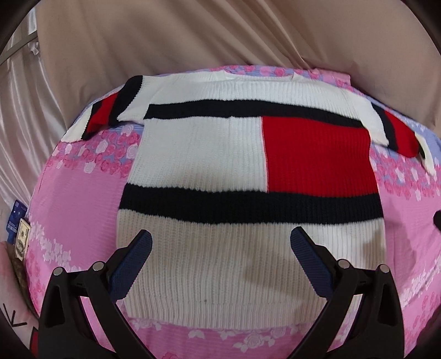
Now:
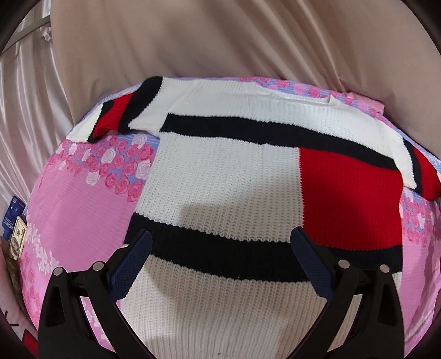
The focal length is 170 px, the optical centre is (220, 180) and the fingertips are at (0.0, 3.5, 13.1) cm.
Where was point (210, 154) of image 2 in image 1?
[185, 130]
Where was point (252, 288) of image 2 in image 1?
[227, 231]
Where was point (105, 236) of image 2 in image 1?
[102, 209]
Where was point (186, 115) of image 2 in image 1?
[164, 103]
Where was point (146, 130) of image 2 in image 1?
[132, 120]
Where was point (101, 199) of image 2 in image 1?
[98, 182]
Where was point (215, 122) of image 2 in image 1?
[189, 106]
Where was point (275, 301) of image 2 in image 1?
[250, 242]
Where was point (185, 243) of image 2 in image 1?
[168, 199]
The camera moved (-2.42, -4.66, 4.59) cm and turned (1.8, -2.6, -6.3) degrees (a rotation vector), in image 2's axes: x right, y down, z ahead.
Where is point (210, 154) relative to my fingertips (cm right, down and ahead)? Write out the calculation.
Same point in image 1: (185, 130)
Lens distortion: too large to triangulate
Depth ≈ 24.7 cm
Right of the camera = (x − centre x) × depth / focal length = (210 − 220) × 24.7 / 170 = -1.5 cm
Down from the camera = (y − centre y) × depth / focal length = (154 − 180) × 24.7 / 170 = -3.8 cm
From the fingertips = (right, down, depth) − fingertips = (-1.5, -3.8, 24.7) − (0.0, 3.5, 13.1) = (-1.5, -7.3, 11.6) cm
Would the fingertips close on that exact spot? no
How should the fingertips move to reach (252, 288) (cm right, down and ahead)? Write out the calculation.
Same point in image 1: (227, 231)
Lens distortion: too large to triangulate
Depth ≈ 15.9 cm
Right of the camera ≈ 3.5 cm
Down from the camera ≈ 11.9 cm
From the fingertips = (right, down, depth) − fingertips = (3.5, 11.9, 15.9) − (0.0, 3.5, 13.1) = (3.5, 8.4, 2.8) cm
Would the fingertips close on that exact spot? no
